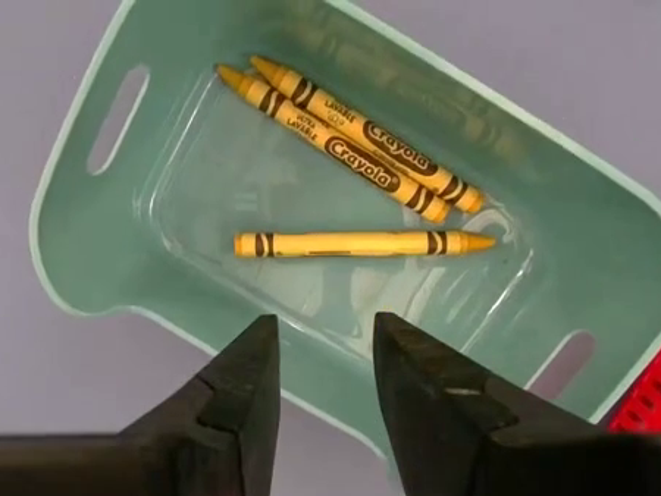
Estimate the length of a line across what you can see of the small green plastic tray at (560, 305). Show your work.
Real size ≈ 15.6 cm
Edge pixels: (76, 98), (651, 356)
Size in the image = √((651 - 76)² + (356 - 98)²) = 630 px
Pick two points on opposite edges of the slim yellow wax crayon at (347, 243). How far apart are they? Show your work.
Real size ≈ 9.3 cm
Edge pixels: (234, 245), (494, 242)
Size in the image = √((494 - 234)² + (245 - 242)²) = 260 px
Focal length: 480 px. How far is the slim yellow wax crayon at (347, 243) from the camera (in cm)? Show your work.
Depth = focal length · real size / size in the image = 480 · 9.3 / 260 = 17.2 cm
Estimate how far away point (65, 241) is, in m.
0.137
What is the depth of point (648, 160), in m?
0.164
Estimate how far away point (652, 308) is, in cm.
12.0
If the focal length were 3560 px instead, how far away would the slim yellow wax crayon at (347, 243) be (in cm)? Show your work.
Depth = focal length · real size / size in the image = 3560 · 9.3 / 260 = 127.3 cm
